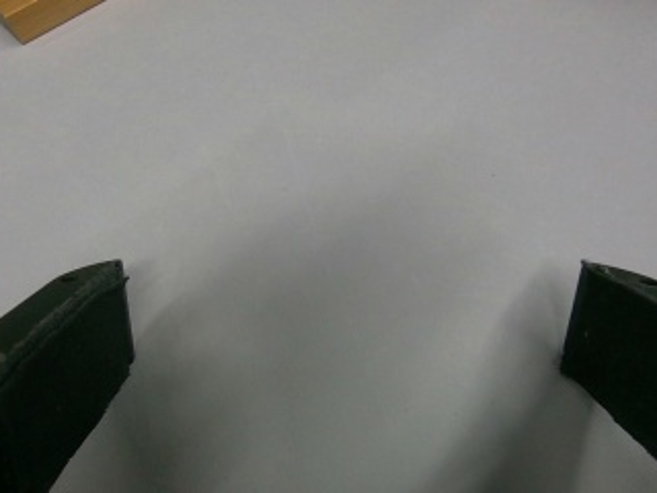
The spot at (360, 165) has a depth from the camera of 12.8 cm.
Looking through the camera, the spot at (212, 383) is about 10.2 cm away.
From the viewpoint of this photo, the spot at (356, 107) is 13.7 cm away.
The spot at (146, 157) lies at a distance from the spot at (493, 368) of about 10.9 cm.
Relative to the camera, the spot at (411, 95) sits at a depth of 14.0 cm.
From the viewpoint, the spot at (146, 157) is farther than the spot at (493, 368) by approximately 2.1 cm.
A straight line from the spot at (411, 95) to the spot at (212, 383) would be 10.2 cm long.
